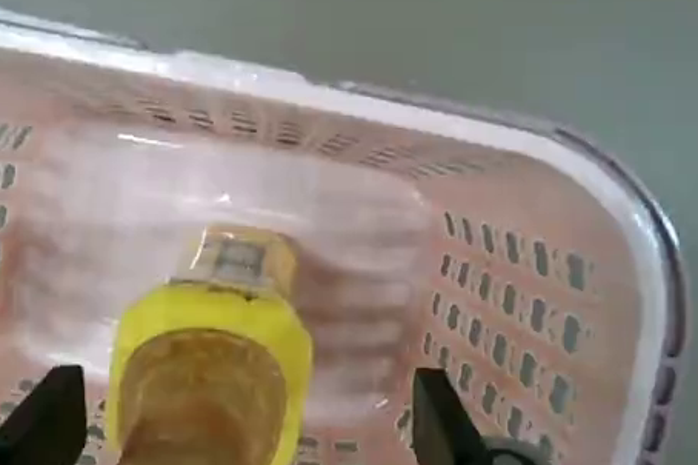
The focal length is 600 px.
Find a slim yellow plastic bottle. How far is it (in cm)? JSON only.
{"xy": [211, 365], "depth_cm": 15.7}
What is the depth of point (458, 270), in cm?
30.6
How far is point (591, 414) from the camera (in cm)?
19.4
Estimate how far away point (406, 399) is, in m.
0.336
